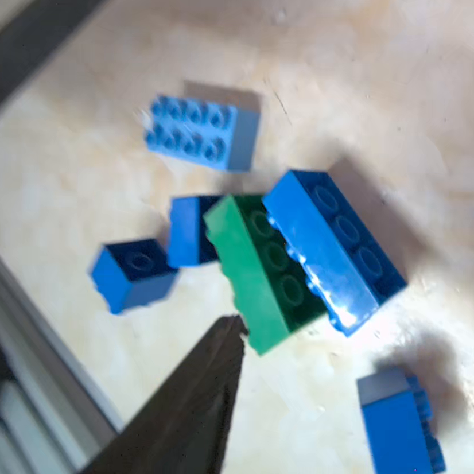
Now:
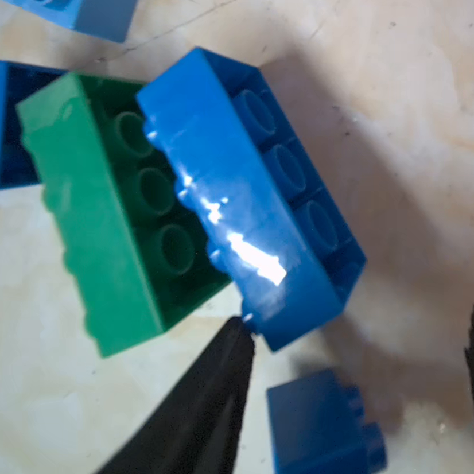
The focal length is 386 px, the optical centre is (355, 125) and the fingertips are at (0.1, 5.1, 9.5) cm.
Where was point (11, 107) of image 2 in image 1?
[201, 218]
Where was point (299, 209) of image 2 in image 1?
[355, 253]
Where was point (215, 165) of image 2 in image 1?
[304, 234]
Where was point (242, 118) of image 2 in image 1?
[316, 204]
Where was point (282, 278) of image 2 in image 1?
[353, 301]
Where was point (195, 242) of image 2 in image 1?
[302, 285]
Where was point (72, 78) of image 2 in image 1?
[229, 197]
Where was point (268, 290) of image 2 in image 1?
[346, 309]
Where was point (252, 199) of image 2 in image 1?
[327, 252]
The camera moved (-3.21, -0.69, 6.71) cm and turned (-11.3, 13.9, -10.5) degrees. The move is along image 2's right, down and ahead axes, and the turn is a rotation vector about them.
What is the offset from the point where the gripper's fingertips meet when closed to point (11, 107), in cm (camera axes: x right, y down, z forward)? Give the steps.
In image 1: (201, 218)
Lens distortion: small
With the camera's turn undone = (201, 218) rotated by (11.3, -13.9, 10.5) degrees = (74, 106)
Disparity in x = 74 - 11 = 63 px
Pixels from centre = 74 - 355 = -281 px
Depth = (focal length × move right - pixels from centre × move ahead) / disparity = (386 × (-3.21) - (-281) × 6.71) / 63 = (-1239.06 - (-1885.51)) / 63 = 646.45 / 63 = 10.3 cm
Right of the camera = (x - centre x) × depth / focal length = (11 - 355) × 10.3 / 386 = -9.2 cm
Down from the camera = (y - centre y) × depth / focal length = (107 - 125) × 10.3 / 386 = -0.5 cm
Offset = (right, down, depth) - fingertips = (-9.2, -0.5, 10.3) - (0.1, 5.1, 9.5) = (-9.3, -5.6, 0.8) cm
Between the fingers? no
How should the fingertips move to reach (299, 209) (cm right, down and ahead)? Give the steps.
In image 1: (355, 253)
Lens distortion: small
With the camera's turn undone = (355, 253) rotated by (11.3, -13.9, 10.5) degrees = (245, 165)
Disparity in x = 245 - 299 = -54 px
Pixels from centre = 245 - 355 = -110 px
Depth = (focal length × move right - pixels from centre × move ahead) / disparity = (386 × (-3.21) - (-110) × 6.71) / (-54) = (-1239.06 - (-738.1)) / (-54) = -500.96 / (-54) = 9.3 cm
Right of the camera = (x - centre x) × depth / focal length = (299 - 355) × 9.3 / 386 = -1.3 cm
Down from the camera = (y - centre y) × depth / focal length = (209 - 125) × 9.3 / 386 = 2.0 cm
Offset = (right, down, depth) - fingertips = (-1.3, 2.0, 9.3) - (0.1, 5.1, 9.5) = (-1.4, -3.1, -0.2) cm
Between the fingers? no
